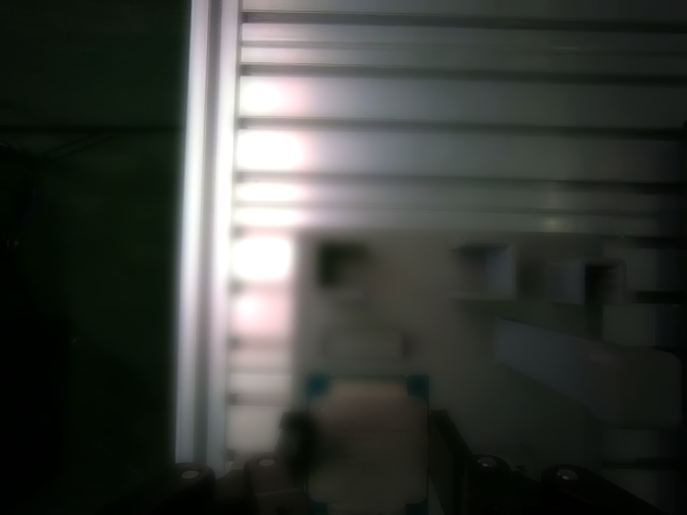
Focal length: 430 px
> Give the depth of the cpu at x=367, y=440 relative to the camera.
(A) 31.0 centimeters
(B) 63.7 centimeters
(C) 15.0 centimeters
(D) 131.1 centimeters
(C)
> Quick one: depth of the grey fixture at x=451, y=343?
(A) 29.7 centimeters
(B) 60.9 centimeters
(A)
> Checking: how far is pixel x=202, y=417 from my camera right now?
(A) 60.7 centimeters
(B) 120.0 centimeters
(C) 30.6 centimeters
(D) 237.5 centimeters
(C)
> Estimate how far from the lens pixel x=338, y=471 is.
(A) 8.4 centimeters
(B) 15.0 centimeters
(B)
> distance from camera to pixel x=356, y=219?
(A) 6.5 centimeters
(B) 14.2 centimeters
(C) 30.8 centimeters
(C)
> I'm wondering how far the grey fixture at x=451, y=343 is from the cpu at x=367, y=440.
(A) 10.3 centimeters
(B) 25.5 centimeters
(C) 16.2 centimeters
(C)
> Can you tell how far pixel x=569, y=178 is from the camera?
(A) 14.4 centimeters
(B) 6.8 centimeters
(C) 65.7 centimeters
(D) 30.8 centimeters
(D)
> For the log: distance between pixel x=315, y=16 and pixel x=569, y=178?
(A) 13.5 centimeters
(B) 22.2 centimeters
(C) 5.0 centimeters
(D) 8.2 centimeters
(B)
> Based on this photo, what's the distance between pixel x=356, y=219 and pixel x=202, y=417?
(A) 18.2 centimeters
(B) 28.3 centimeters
(A)
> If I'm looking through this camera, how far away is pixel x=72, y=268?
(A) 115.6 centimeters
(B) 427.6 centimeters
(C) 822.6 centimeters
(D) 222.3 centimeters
(A)
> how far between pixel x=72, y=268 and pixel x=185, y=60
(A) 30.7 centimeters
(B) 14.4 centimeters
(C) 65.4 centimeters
(C)
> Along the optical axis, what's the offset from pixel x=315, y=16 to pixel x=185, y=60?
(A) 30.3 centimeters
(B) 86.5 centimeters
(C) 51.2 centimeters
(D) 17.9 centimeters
(B)
